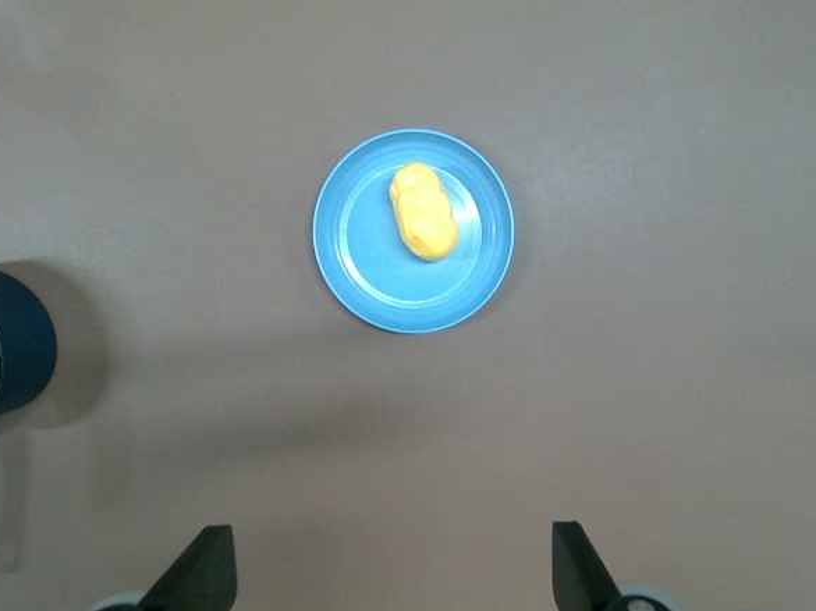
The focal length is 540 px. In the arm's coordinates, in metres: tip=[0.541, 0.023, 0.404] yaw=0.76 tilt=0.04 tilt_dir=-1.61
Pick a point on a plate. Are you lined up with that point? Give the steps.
Plate: at (403, 292)
Spot straight below the gripper: (426, 337)
Gap right in the picture ≈ -0.023 m
Gap up in the picture ≈ 0.047 m
Picture right, in the arm's axes = (cos(yaw), sin(yaw)) = (cos(0.76), sin(0.76)) = (0.725, 0.689)
Picture up, in the arm's axes = (-sin(yaw), cos(yaw)) = (-0.689, 0.725)
Move = gap right × picture right + gap up × picture up = -0.023 × (0.725, 0.689) + 0.047 × (-0.689, 0.725) = (-0.049, 0.018) m
Goal = tip + move = (0.541, 0.023) + (-0.049, 0.018) = (0.492, 0.041) m
Distance to move = √((-0.049)² + 0.018²) = 0.052 m
Lined up (within 0.02 m)? 0.052 ≥ 0.02, so no
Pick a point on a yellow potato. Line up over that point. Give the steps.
Yellow potato: at (421, 205)
Spot straight below the gripper: (426, 337)
Gap right in the picture ≈ -0.002 m
Gap up in the picture ≈ 0.132 m
Picture right, in the arm's axes = (cos(yaw), sin(yaw)) = (cos(0.76), sin(0.76)) = (0.725, 0.689)
Picture up, in the arm's axes = (-sin(yaw), cos(yaw)) = (-0.689, 0.725)
Move = gap right × picture right + gap up × picture up = -0.002 × (0.725, 0.689) + 0.132 × (-0.689, 0.725) = (-0.092, 0.094) m
Goal = tip + move = (0.541, 0.023) + (-0.092, 0.094) = (0.449, 0.117) m
Distance to move = √((-0.092)² + 0.094²) = 0.132 m
Lined up already (within 0.02 m)? 0.132 ≥ 0.02, so no
